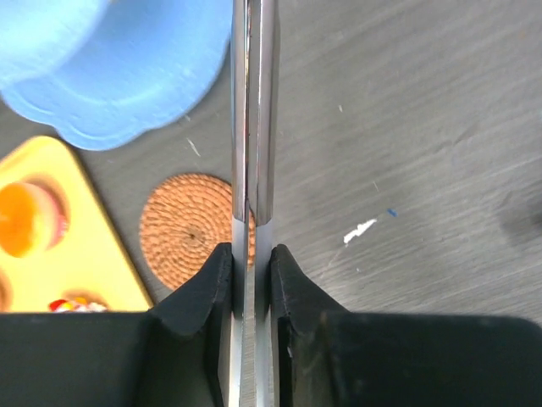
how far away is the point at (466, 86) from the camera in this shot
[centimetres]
~25.5 centimeters

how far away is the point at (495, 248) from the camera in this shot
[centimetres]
~26.1 centimeters

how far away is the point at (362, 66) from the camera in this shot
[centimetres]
~26.9 centimeters

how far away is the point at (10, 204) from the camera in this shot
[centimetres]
~31.3 centimeters

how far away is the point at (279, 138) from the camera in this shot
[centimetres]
~28.9 centimeters

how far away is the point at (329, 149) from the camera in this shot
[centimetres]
~28.1 centimeters

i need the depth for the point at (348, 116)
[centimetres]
~27.5 centimeters

